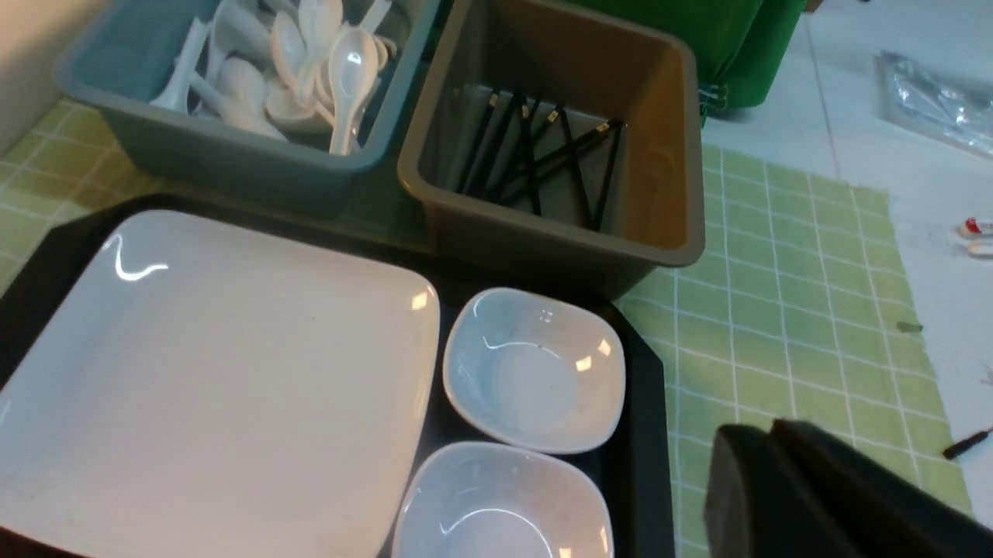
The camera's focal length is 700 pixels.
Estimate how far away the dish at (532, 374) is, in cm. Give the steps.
True size ≈ 12.5 cm
Edges: (446, 347), (623, 397)
Size in pixels = sqrt((623 - 446)^2 + (397 - 347)^2) = 184 px
Distance from the camera = focal length * true size / size in pixels = 700 * 12.5 / 184 = 47.6 cm
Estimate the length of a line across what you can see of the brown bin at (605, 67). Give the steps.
True size ≈ 22.8 cm
Edges: (416, 106), (701, 180)
Size in pixels = sqrt((701 - 416)^2 + (180 - 106)^2) = 294 px
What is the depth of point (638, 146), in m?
0.673
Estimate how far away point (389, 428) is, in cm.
46.2
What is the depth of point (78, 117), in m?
0.583
